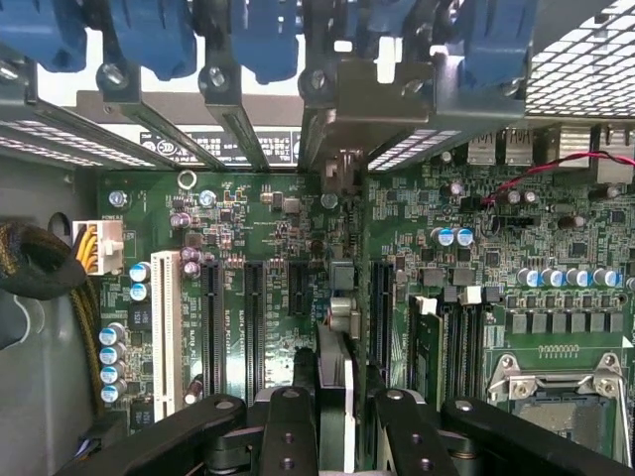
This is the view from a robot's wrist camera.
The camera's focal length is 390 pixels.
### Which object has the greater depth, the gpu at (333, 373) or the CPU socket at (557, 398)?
the CPU socket

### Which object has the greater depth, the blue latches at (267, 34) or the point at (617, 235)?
the point at (617, 235)

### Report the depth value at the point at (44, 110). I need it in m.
approximately 0.08 m

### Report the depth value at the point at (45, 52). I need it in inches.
approximately 3 in

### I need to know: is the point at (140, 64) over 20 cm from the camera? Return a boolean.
false

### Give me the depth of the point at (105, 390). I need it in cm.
approximately 18 cm

